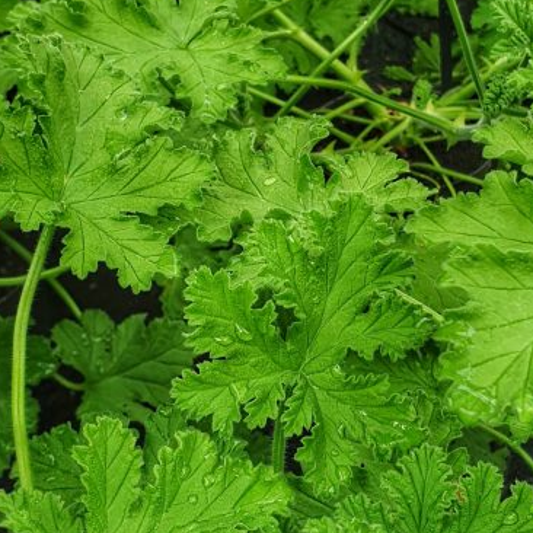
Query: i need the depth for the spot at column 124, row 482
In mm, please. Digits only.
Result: 357
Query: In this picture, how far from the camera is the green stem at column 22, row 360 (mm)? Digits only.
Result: 387
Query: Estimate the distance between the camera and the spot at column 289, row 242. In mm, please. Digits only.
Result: 367
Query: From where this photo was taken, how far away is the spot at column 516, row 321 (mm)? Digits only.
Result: 343
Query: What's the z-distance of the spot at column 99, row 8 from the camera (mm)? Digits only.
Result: 439
